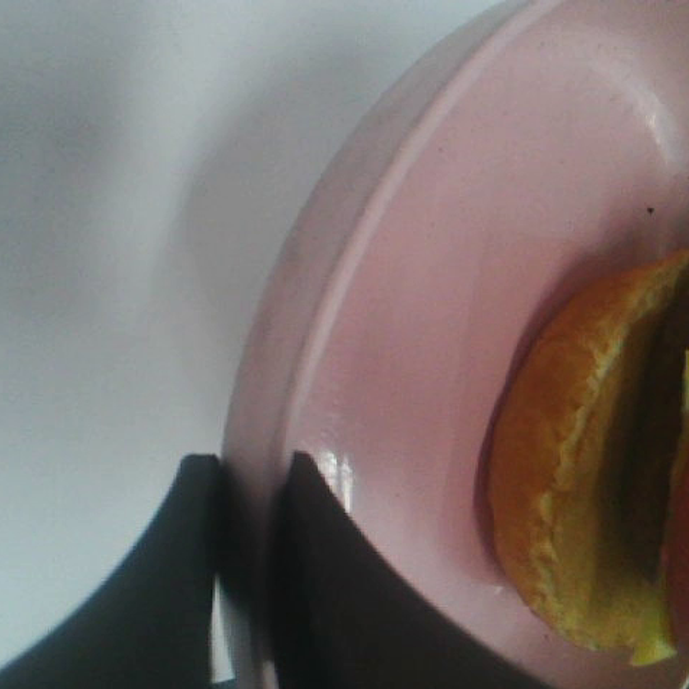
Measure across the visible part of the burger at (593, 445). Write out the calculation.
Actual size ≈ 8.2 cm
Edge pixels: (593, 283), (593, 649)
Size in pixels = 649 − 283 = 366 px
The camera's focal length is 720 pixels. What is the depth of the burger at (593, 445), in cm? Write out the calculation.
Depth = focal length × actual size ÷ size in pixels = 720 × 8.2 ÷ 366 = 16.1 cm
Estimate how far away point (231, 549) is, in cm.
10.3
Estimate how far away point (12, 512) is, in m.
0.18
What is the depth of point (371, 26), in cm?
23.0
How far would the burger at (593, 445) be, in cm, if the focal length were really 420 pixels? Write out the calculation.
Depth = focal length × actual size ÷ size in pixels = 420 × 8.2 ÷ 366 = 9.4 cm
